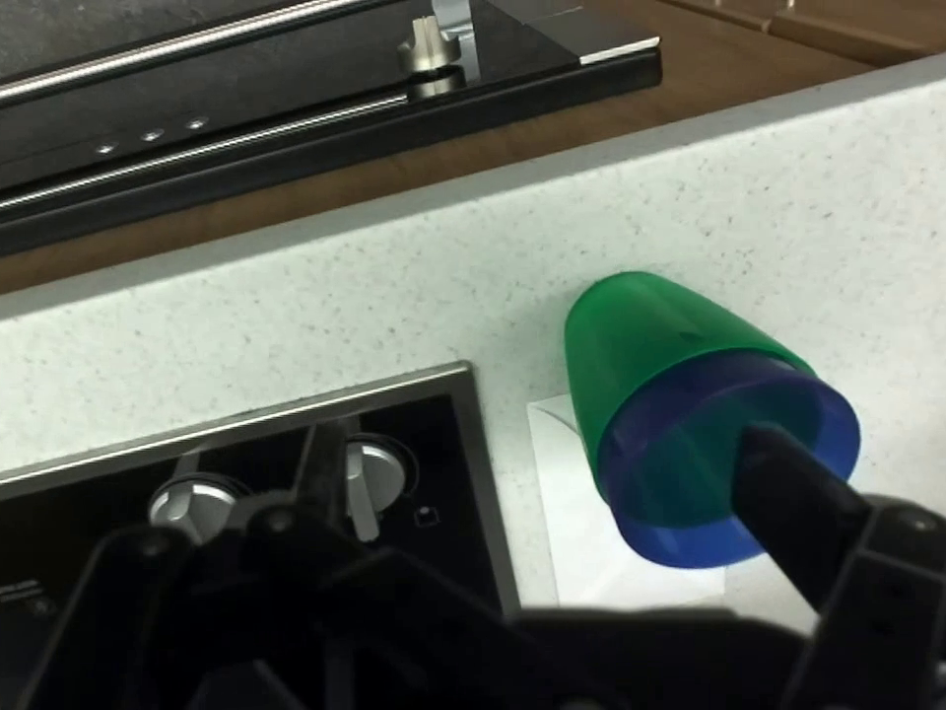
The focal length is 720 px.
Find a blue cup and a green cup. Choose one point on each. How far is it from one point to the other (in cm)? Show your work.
Blue cup: at (680, 472), depth ≈ 23.0 cm
Green cup: at (644, 339), depth ≈ 23.5 cm
Difference across the image ≈ 4.3 cm
Depth difference = 23.5 - 23.0 = 0.5 cm
Straight-line distance = sqrt(difference across the image^2 + depth difference^2) = sqrt(4.3^2 + 0.5^2) = 4.3 cm
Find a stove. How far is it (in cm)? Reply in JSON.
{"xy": [1, 547], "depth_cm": 33.6}
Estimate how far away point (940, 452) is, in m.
0.357
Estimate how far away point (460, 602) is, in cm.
9.0
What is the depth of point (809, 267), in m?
0.295
